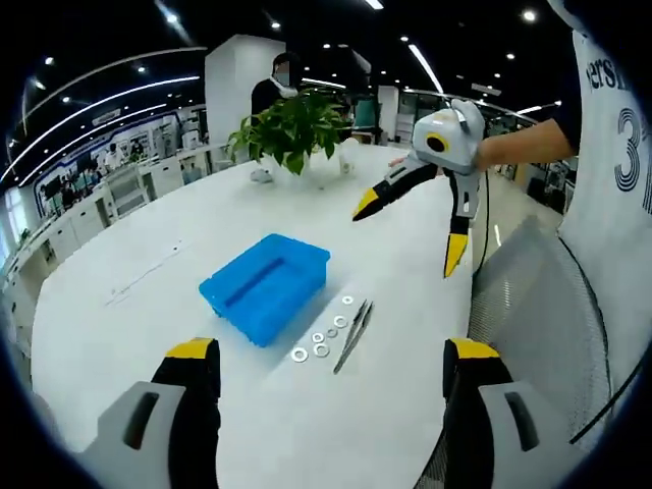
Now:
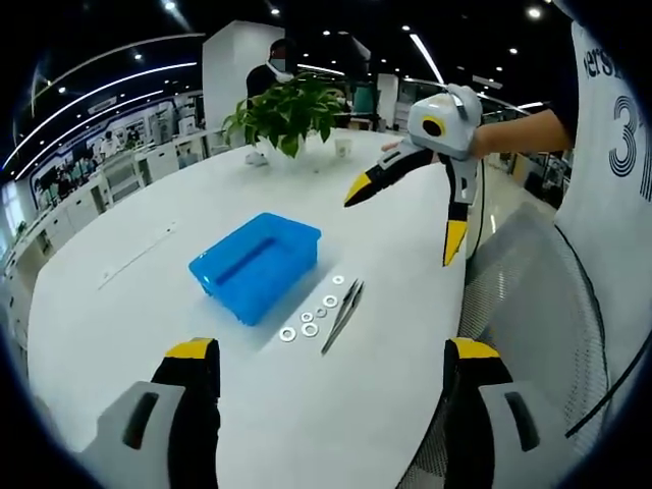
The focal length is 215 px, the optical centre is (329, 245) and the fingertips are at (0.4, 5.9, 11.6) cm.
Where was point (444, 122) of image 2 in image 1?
[448, 138]
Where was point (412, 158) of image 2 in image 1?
[417, 173]
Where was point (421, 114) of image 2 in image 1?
[425, 131]
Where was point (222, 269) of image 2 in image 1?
[232, 290]
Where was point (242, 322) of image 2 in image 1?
[254, 343]
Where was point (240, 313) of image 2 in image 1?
[252, 334]
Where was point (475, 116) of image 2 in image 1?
[477, 131]
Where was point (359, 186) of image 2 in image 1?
[366, 202]
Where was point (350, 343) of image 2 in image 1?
[361, 363]
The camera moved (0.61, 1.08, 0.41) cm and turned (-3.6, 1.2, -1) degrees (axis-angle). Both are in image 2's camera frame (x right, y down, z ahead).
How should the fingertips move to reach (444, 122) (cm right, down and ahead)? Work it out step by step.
Match in image 1: (448, 138)
Lens distortion: too large to triangulate
Depth by eye ≈ 16.7 cm
Right of the camera ≈ 11.6 cm
Down from the camera ≈ -12.3 cm
Offset = (right, down, depth) − fingertips = (11.6, -12.3, 16.7) − (0.4, 5.9, 11.6) = (11.2, -18.2, 5.1) cm
Between the fingers? no
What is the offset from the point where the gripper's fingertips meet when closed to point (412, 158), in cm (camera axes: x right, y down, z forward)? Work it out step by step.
Match in image 1: (417, 173)
Lens distortion: too large to triangulate
Depth by eye ≈ 24.2 cm
Right of the camera ≈ 10.5 cm
Down from the camera ≈ -11.0 cm
Offset = (right, down, depth) − fingertips = (10.5, -11.0, 24.2) − (0.4, 5.9, 11.6) = (10.1, -16.9, 12.6) cm
Between the fingers? no
